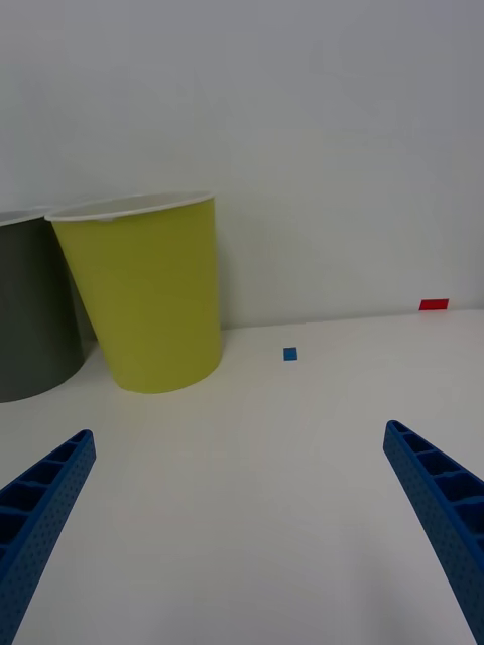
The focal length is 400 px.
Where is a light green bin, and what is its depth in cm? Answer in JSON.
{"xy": [146, 296], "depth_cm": 46.4}
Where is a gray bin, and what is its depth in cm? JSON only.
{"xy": [30, 307], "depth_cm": 53.0}
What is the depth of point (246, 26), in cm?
48.1
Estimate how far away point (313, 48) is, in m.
0.480
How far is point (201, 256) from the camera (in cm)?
46.7
